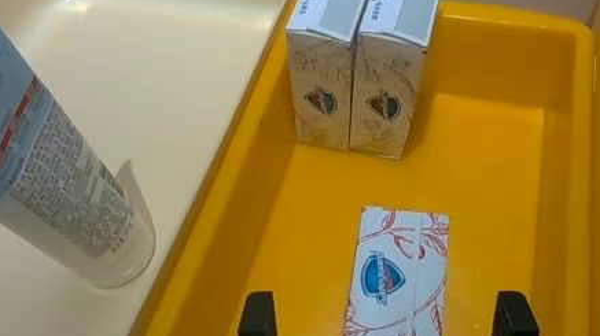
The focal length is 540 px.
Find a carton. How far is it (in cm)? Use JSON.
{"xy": [320, 29], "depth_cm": 26.9}
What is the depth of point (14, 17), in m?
0.42
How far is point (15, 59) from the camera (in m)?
0.22
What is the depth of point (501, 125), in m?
0.36
